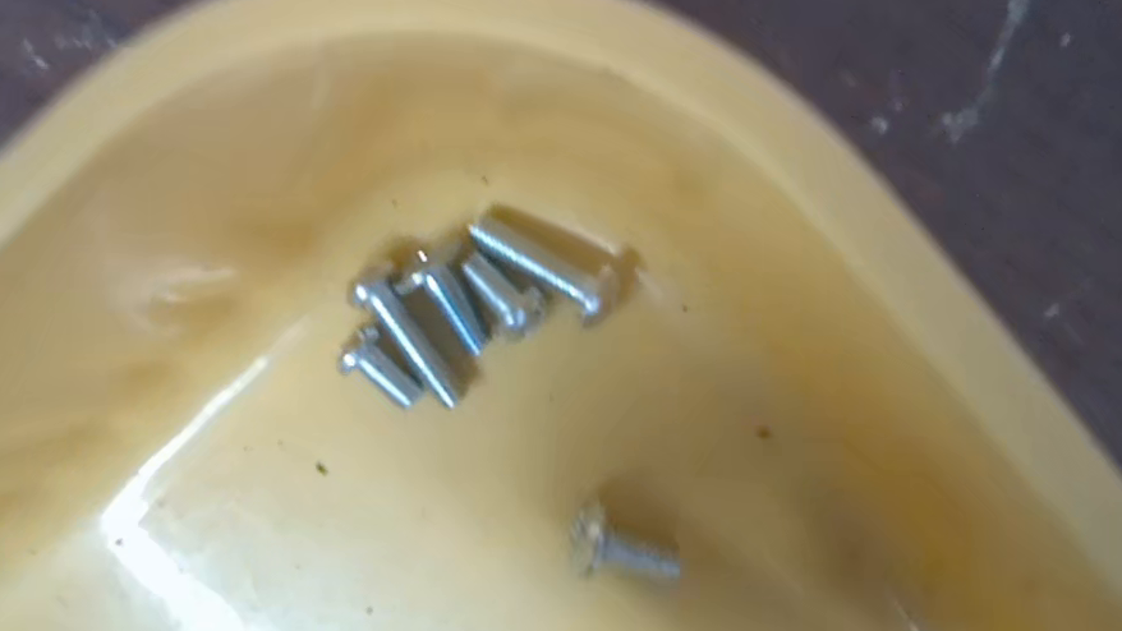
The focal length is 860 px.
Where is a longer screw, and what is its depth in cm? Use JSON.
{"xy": [377, 294], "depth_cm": 13.2}
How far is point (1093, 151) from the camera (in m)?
0.122
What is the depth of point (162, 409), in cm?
14.4
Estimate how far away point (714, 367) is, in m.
0.130
